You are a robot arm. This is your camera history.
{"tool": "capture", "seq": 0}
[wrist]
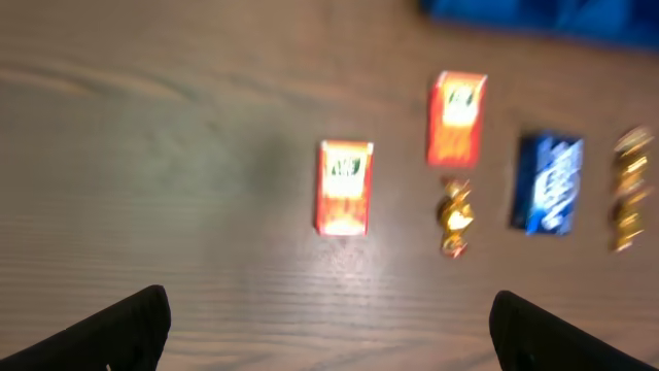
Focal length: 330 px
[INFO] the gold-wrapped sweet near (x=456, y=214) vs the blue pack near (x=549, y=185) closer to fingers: The gold-wrapped sweet
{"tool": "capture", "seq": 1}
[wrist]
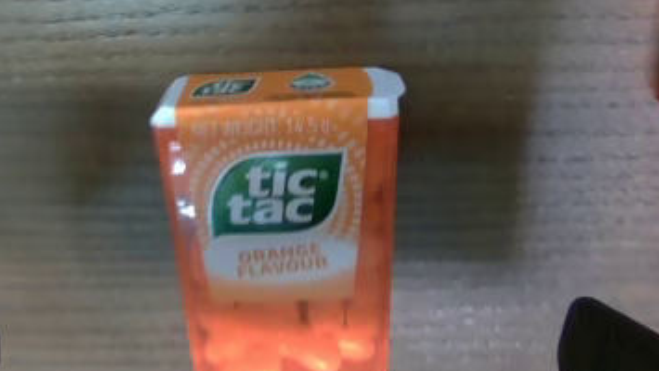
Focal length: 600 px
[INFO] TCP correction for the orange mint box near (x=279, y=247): Right by 0.2 centimetres, up by 1.1 centimetres
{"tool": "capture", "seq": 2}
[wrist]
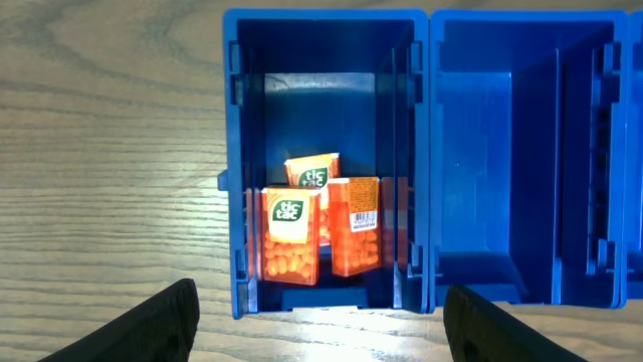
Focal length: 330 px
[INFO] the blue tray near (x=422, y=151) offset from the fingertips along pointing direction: 8.2 centimetres
